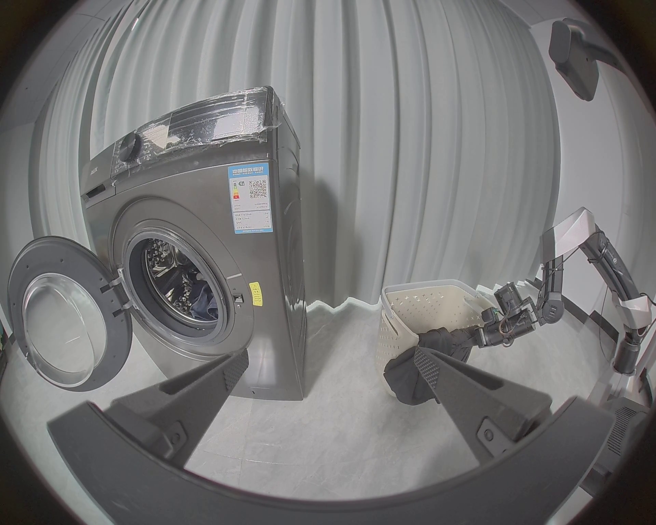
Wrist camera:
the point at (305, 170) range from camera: 0.747 metres
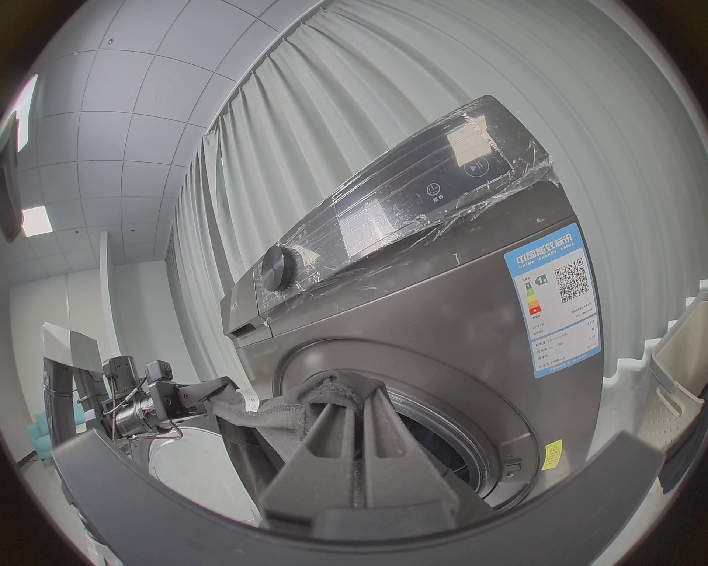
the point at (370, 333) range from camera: 0.187 metres
